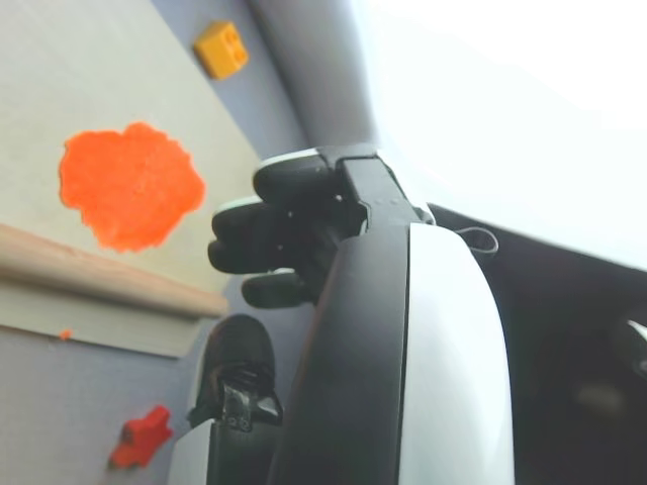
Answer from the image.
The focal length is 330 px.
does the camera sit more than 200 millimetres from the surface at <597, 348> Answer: yes
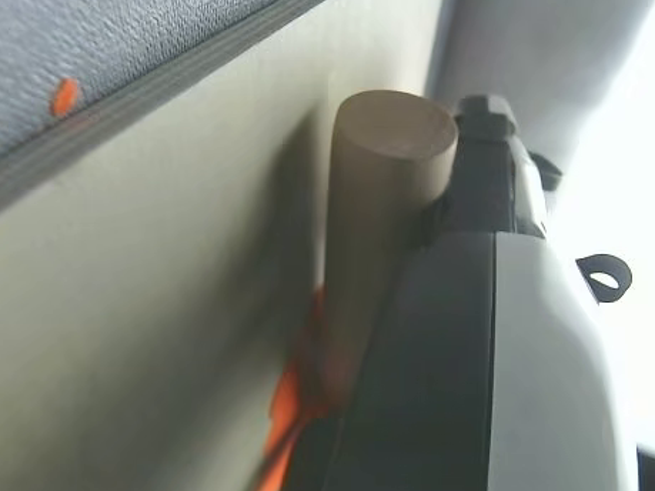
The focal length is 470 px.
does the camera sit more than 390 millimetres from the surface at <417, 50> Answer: no
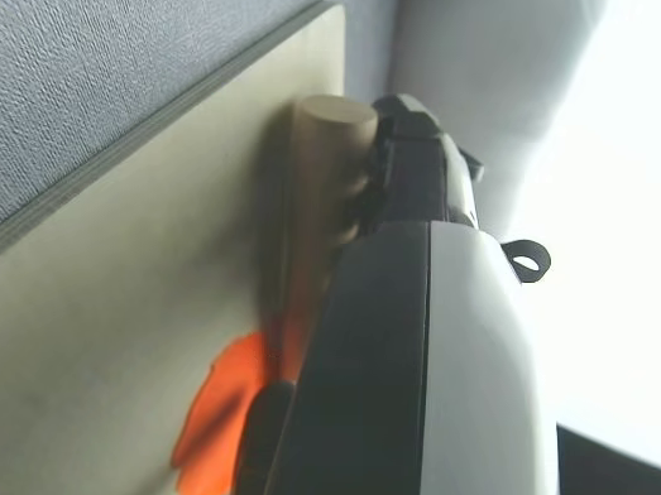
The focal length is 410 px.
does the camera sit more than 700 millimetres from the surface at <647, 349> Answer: no
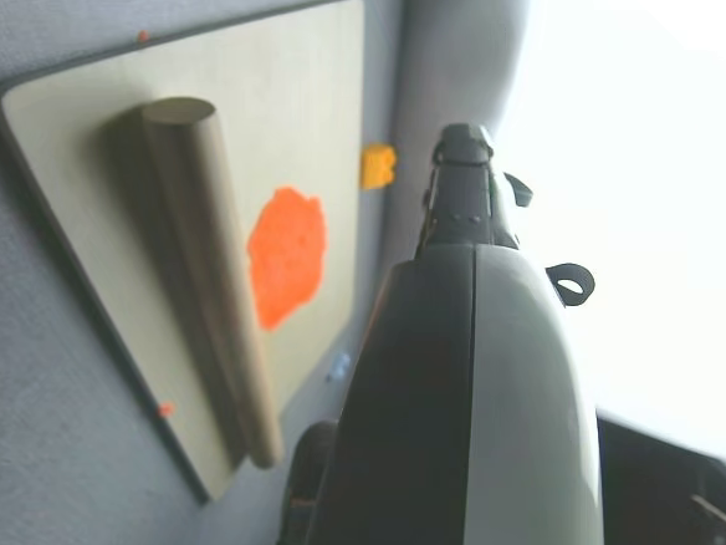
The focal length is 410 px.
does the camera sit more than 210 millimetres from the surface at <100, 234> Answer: no
